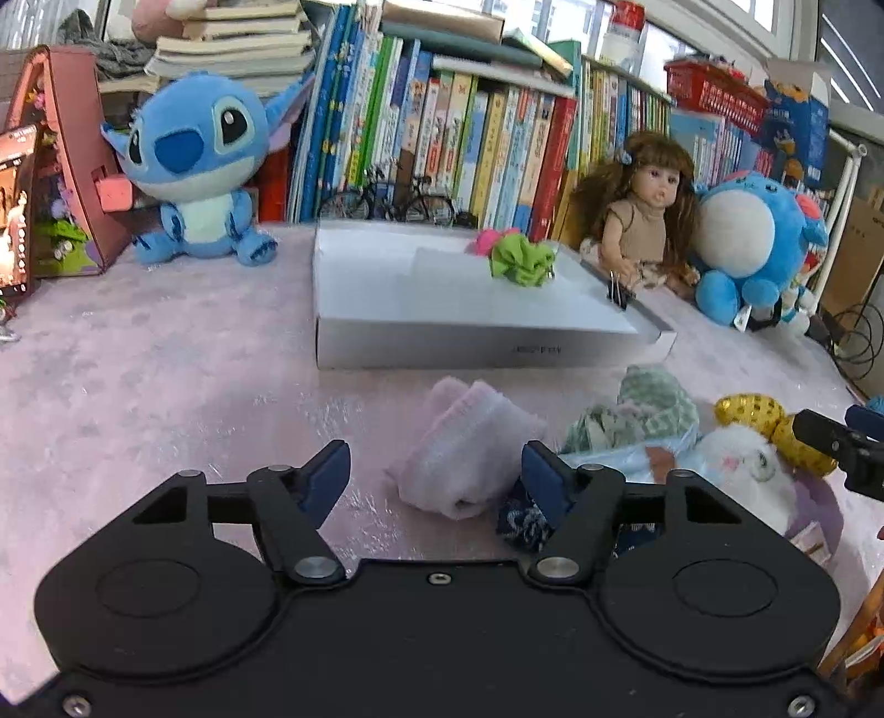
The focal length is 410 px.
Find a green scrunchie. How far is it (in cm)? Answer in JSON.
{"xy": [522, 264], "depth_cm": 41.0}
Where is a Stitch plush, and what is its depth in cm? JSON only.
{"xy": [198, 165], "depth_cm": 28.7}
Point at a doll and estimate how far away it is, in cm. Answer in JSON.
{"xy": [644, 216], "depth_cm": 49.5}
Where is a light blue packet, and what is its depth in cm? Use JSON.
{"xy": [635, 462], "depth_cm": 16.0}
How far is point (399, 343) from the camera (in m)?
0.256
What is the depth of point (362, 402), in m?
0.235
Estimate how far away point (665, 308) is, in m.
0.481
